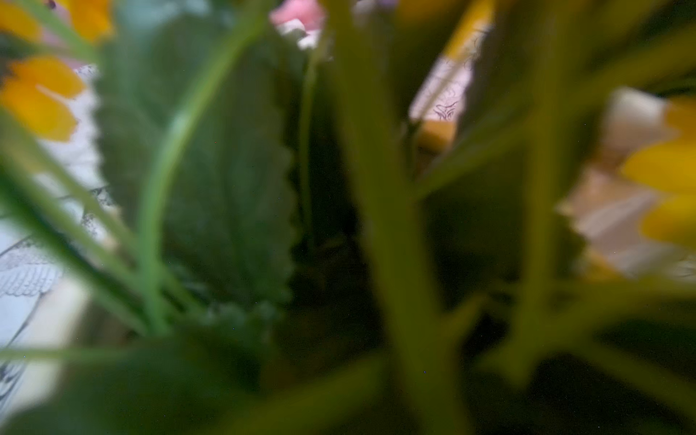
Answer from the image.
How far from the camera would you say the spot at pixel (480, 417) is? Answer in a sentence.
It's roughly 61 mm from the lens.
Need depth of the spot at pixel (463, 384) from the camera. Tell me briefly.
Approximately 66 mm.
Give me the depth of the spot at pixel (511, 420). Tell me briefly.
Close to 61 mm.
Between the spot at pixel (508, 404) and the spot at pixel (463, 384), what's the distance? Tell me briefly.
Close to 11 mm.
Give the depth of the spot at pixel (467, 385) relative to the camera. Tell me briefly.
66 mm, roughly.
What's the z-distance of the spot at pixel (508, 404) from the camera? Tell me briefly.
63 mm or so.
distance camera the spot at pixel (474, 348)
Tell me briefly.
77 mm.
